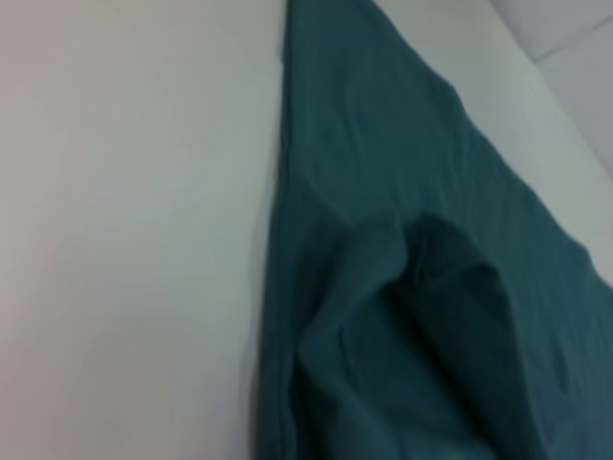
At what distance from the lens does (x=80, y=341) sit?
0.569 ft

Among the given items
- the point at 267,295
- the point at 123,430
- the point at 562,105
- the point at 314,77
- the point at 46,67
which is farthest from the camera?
the point at 562,105

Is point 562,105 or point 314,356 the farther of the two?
point 562,105

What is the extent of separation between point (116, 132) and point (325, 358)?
0.352 ft

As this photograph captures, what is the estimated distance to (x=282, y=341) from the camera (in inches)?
9.19

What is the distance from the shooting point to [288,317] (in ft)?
0.793

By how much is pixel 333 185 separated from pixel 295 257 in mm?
66

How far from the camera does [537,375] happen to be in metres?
0.425

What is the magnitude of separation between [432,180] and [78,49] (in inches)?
10.23

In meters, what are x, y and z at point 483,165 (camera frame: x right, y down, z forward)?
(0.138, -0.050, 0.529)

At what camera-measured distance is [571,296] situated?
574 mm

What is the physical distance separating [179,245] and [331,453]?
0.284 ft

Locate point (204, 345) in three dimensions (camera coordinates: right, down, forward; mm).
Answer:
(-32, 36, 208)

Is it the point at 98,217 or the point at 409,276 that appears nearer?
the point at 98,217

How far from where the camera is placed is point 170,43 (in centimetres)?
26.5

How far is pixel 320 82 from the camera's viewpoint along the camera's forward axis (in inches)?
14.01

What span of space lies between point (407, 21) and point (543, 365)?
0.924 ft

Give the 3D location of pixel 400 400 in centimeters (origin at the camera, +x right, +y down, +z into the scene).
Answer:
(3.9, 7.0, 27.6)

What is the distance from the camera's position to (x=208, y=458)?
0.190 m

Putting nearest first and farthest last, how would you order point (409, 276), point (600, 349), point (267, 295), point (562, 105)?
point (267, 295) → point (409, 276) → point (600, 349) → point (562, 105)

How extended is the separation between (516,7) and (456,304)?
2.305 ft

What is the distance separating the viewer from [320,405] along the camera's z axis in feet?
0.755

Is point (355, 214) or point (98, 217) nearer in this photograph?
point (98, 217)
